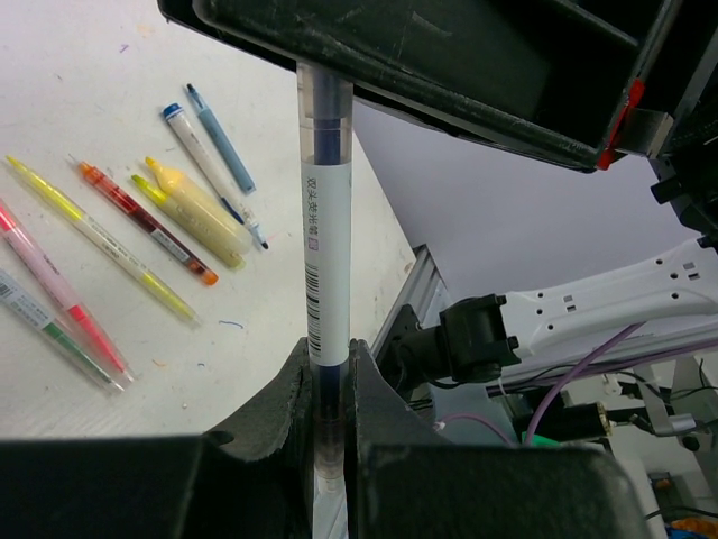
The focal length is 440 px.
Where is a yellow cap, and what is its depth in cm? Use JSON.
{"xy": [153, 193], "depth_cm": 30.4}
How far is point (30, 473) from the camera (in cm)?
3.1
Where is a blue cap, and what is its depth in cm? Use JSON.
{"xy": [173, 109], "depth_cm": 34.3}
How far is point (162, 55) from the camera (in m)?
0.366
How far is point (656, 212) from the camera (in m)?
0.666
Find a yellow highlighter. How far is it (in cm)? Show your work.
Position in the image: (177, 197)
Opposite edges: (156, 178), (244, 252)
Size in the image = sqrt((244 - 156)**2 + (252 - 178)**2) = 115 px
Real size ~ 8.5 cm
Distance from the camera = focal length * real size / size in the image = 440 * 8.5 / 115 = 32.5 cm
